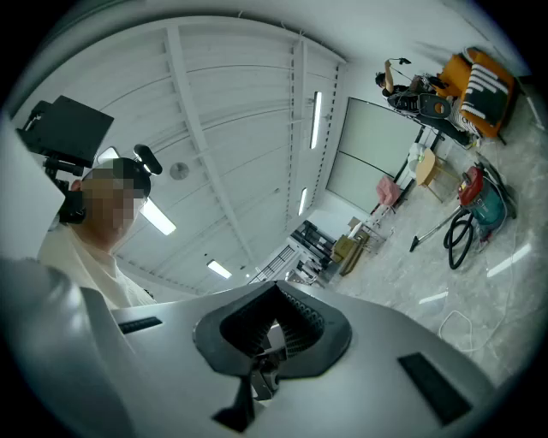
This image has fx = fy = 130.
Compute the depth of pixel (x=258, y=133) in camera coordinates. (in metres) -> 1.905
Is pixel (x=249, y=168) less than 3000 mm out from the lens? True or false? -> true
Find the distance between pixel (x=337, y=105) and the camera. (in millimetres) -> 2771
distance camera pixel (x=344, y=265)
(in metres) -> 4.361
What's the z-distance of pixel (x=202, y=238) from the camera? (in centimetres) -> 229.1
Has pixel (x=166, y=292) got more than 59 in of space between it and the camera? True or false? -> true
